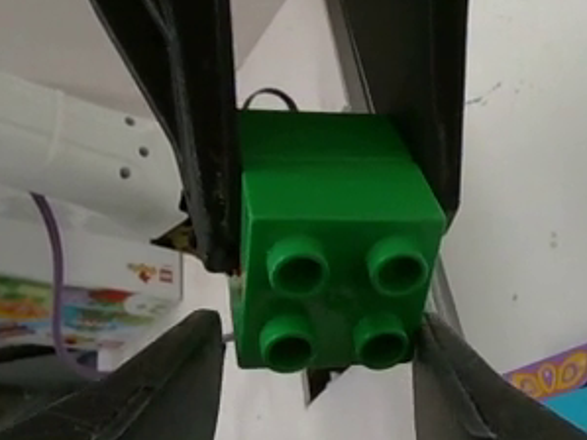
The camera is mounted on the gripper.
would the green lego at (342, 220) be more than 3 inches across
No
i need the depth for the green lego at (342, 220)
0.119 meters
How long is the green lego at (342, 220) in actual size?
0.048 meters
